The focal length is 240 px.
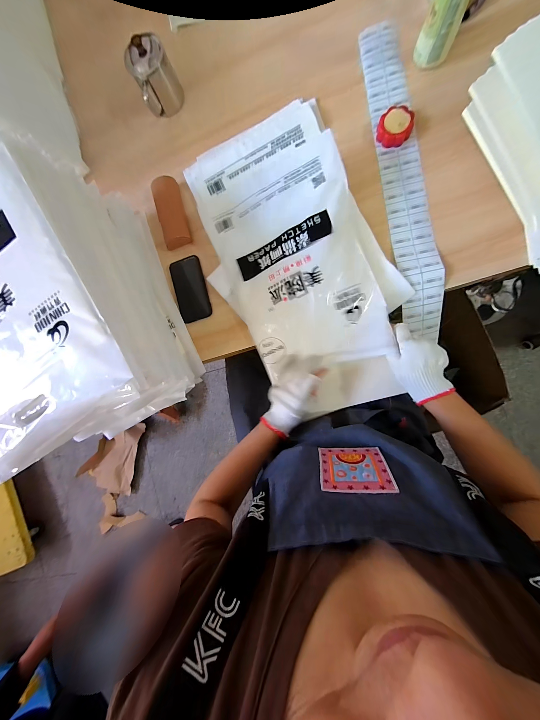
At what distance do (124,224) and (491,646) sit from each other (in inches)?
29.85

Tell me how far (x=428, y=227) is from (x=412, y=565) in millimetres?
552

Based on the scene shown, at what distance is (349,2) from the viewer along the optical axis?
508mm

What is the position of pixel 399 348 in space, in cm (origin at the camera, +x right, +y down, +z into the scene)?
(23.1, -2.1, 41.9)

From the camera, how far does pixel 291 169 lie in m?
0.451

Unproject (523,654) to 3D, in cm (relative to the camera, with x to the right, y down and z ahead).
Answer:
(15.1, 17.6, 14.0)

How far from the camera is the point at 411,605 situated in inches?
6.68

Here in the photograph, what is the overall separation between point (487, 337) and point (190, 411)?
1.394 meters

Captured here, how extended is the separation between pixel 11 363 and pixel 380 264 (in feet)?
2.022

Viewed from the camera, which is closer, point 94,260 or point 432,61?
point 94,260

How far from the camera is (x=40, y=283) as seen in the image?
0.321 meters

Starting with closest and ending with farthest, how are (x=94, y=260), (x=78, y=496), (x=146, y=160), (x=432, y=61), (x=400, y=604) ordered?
1. (x=400, y=604)
2. (x=94, y=260)
3. (x=432, y=61)
4. (x=146, y=160)
5. (x=78, y=496)

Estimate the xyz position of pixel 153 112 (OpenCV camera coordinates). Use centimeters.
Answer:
(-27.3, -58.2, 55.3)

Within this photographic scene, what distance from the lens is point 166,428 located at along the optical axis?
1429mm

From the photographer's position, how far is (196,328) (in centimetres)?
54.5

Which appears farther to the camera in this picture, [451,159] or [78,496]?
[78,496]

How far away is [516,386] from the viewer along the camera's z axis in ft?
3.627

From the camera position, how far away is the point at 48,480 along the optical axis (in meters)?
1.520

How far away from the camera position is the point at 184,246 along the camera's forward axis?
0.569m

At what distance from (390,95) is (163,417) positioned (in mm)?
1561

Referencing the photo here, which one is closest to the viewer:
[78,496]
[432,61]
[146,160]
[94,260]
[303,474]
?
[303,474]

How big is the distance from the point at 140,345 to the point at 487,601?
17.90 inches

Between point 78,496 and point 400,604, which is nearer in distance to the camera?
point 400,604
